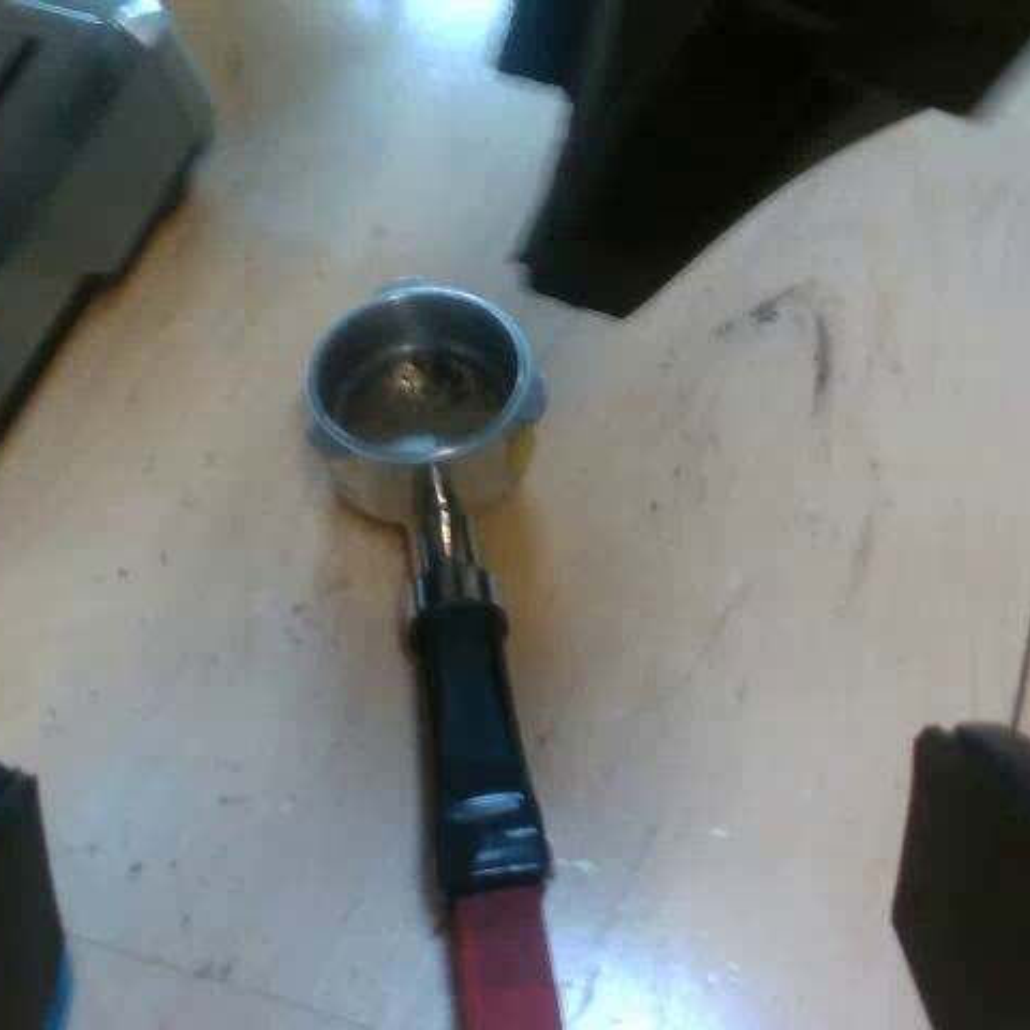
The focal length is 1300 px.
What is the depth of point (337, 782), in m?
0.325
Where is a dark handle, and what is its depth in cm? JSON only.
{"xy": [490, 831], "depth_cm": 29.7}
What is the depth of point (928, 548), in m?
0.355
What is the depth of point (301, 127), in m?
0.433
